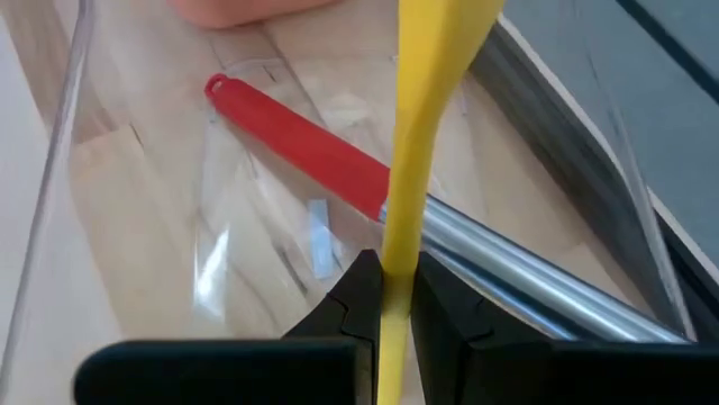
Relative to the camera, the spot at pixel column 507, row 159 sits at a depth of 20 centimeters.
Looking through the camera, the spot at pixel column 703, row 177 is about 20 centimeters away.
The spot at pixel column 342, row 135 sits 20 centimeters from the camera.
